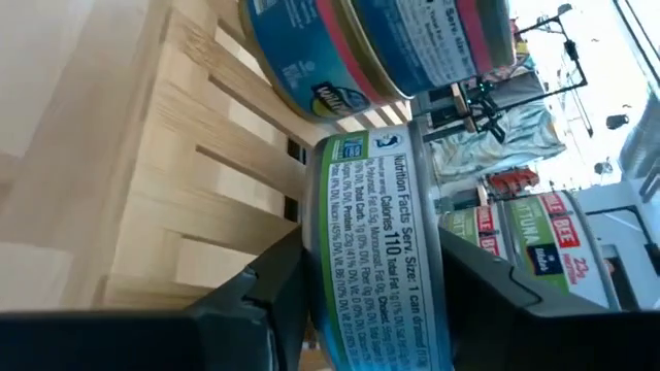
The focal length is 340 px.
* **the silver-lidded can located at (381, 242) z distance from camera (inches):** 3.1
* **lateral correction for the silver-lidded can located at (381, 242) (inches; use signs: + is right):** 0.1
